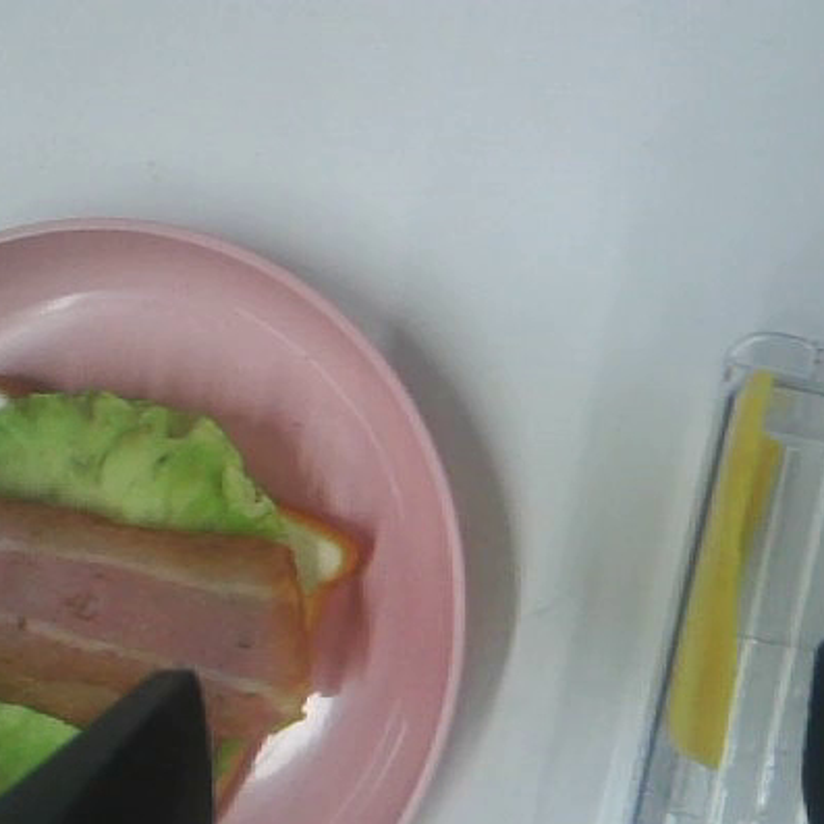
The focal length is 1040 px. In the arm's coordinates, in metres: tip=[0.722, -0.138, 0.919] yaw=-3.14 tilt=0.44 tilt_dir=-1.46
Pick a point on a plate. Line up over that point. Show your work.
Plate: pixel (140, 310)
Going straight down, the gripper lands at: (504, 619)
Offset right in the picture ≈ -0.102 m
Offset up in the picture ≈ 0.085 m
Picture right, in the arm's axes = (cos(yaw), sin(yaw)) = (cos(-3.14), sin(-3.14)) = (-1.000, -0.002)
Picture up, in the arm's axes = (-sin(yaw), cos(yaw)) = (0.002, -1.000)
Move = offset right × picture right + offset up × picture up = -0.102 × (-1.000, -0.002) + 0.085 × (0.002, -1.000) = (0.102, -0.085) m
Target = tip + move = (0.722, -0.138) + (0.102, -0.085) = (0.824, -0.223) m
Length of the move = √(0.102² + (-0.085)²) = 0.133 m
Lined up before moving (within 0.02 m)? 0.133 ≥ 0.02, so no
